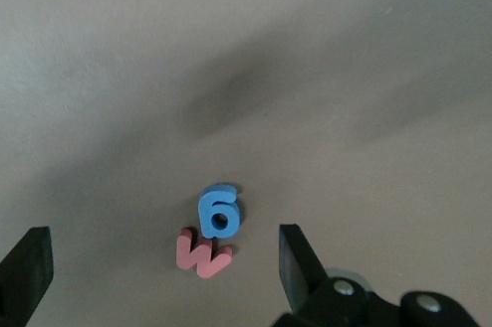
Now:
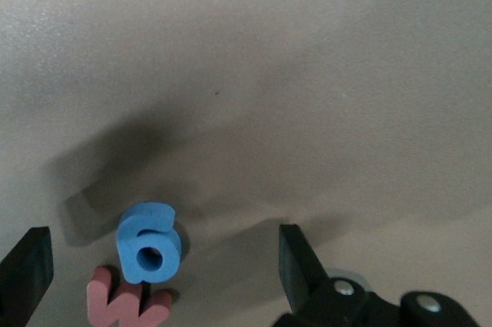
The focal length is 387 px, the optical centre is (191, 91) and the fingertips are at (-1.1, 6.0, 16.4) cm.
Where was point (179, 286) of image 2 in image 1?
[238, 242]
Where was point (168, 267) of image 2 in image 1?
[232, 227]
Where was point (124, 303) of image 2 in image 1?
[201, 252]
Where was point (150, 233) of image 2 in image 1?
[220, 203]
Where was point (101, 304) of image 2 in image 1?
[186, 252]
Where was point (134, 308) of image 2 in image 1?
[208, 255]
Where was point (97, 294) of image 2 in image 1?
[183, 245]
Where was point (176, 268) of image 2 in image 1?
[237, 228]
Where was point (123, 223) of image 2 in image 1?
[203, 196]
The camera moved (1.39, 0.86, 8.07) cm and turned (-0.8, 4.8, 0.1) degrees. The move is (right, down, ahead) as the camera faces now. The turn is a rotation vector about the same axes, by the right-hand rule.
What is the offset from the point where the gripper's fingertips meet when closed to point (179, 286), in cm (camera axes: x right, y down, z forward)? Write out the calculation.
Match in image 1: (238, 242)
Lens distortion: small
Corrected for the turn = (238, 242) rotated by (0.8, -4.8, -0.1) degrees = (205, 235)
Disparity in y = 235 - 286 = -51 px
Pixels from centre = 235 - 91 = 144 px
Depth = (focal length * move down - pixels from centre * move ahead) / disparity = (387 * 0.86 - 144 * 8.07) / (-51) = (332.82 - 1162.08) / (-51) = -829.26 / (-51) = 16.3 cm
Right of the camera = (x - centre x) * depth / focal length = (179 - 191) * 16.3 / 387 = -0.5 cm
Down from the camera = (y - centre y) * depth / focal length = (286 - 91) * 16.3 / 387 = 8.2 cm
Offset = (right, down, depth) - fingertips = (-0.5, 8.2, 16.3) - (-1.1, 6.0, 16.4) = (0.6, 2.2, -0.1) cm
Between the fingers? no
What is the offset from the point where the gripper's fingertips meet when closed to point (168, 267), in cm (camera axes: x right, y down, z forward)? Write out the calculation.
Match in image 1: (232, 227)
Lens distortion: small
Corrected for the turn = (232, 227) rotated by (0.8, -4.8, -0.1) degrees = (200, 220)
Disparity in y = 220 - 267 = -47 px
Pixels from centre = 220 - 91 = 129 px
Depth = (focal length * move down - pixels from centre * move ahead) / disparity = (387 * 0.86 - 129 * 8.07) / (-47) = (332.82 - 1041.03) / (-47) = -708.21 / (-47) = 15.1 cm
Right of the camera = (x - centre x) * depth / focal length = (168 - 191) * 15.1 / 387 = -0.9 cm
Down from the camera = (y - centre y) * depth / focal length = (267 - 91) * 15.1 / 387 = 6.9 cm
Offset = (right, down, depth) - fingertips = (-0.9, 6.9, 15.1) - (-1.1, 6.0, 16.4) = (0.2, 0.9, -1.3) cm
Between the fingers? yes
